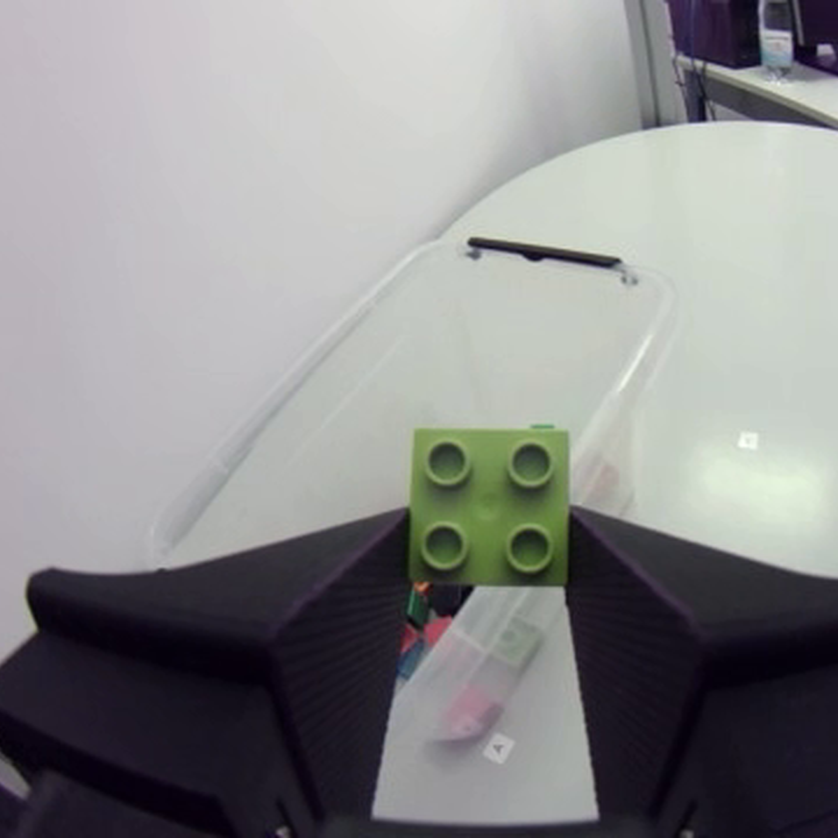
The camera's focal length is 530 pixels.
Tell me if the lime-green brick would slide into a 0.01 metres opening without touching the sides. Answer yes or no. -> No
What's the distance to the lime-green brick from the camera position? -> 0.100 metres
